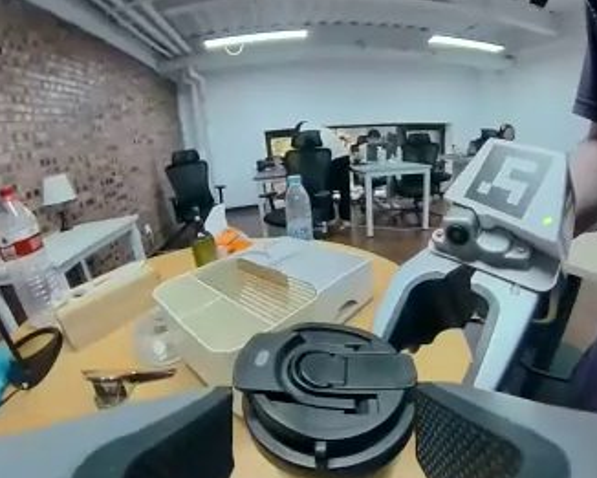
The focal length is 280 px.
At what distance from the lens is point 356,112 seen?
4324 millimetres

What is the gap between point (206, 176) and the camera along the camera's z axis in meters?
3.244

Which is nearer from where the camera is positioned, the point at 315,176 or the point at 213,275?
the point at 213,275

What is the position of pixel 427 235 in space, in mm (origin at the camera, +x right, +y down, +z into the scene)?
(1424, -50, 2869)

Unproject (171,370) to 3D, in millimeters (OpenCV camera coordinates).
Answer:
(-195, 197, 376)

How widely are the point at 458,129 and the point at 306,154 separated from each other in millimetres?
3725

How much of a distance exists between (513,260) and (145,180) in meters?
3.455

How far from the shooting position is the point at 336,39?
3539 millimetres

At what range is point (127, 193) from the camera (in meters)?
2.523

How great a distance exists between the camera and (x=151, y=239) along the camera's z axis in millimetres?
2951

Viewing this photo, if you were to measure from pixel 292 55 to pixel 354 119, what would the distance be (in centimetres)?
144.0

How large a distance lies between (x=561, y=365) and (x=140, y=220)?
139.37 inches

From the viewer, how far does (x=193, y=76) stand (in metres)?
3.531

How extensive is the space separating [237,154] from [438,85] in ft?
12.106

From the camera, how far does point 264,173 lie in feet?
11.167

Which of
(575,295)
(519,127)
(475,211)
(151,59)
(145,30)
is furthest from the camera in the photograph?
(519,127)

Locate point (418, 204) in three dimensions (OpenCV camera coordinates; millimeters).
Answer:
(1605, -481, 3510)

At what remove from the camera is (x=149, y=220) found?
294.6 centimetres

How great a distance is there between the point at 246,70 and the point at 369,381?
15.787ft

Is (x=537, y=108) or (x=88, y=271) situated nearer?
(x=88, y=271)

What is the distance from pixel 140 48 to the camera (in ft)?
9.069

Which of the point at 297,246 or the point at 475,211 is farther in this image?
the point at 297,246

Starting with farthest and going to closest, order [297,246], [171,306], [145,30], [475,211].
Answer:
[145,30], [297,246], [171,306], [475,211]
